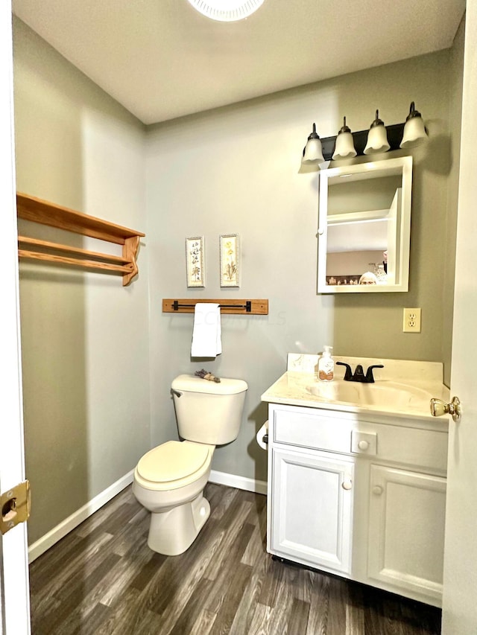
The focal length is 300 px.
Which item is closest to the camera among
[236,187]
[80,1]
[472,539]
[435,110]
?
[472,539]

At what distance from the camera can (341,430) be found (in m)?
1.22

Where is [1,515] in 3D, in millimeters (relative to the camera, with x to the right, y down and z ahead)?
(-344, 287, 430)

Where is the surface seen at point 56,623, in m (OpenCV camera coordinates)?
(-0.70, 1.18, 1.14)

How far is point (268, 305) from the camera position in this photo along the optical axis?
6.07 feet

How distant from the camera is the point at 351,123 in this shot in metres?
1.63

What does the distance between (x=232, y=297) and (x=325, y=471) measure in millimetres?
1111

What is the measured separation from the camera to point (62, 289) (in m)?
1.56

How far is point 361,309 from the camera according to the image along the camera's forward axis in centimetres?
165

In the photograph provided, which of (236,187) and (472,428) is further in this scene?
(236,187)

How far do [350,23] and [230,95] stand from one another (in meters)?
0.71

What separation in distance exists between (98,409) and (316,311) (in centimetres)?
141

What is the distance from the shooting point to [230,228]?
6.28 ft

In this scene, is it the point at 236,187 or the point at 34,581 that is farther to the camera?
the point at 236,187

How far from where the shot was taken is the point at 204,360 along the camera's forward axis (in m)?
2.03

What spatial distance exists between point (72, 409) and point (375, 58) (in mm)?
2415

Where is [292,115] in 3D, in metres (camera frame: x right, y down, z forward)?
(0.32, -1.19, 1.74)

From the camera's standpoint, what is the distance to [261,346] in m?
1.88

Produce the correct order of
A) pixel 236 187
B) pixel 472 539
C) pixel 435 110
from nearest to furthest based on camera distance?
pixel 472 539
pixel 435 110
pixel 236 187

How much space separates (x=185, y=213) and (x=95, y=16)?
0.98 meters

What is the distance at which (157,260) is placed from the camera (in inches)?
83.8

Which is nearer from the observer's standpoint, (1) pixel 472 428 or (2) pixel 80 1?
(1) pixel 472 428

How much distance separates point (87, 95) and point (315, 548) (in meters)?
2.57
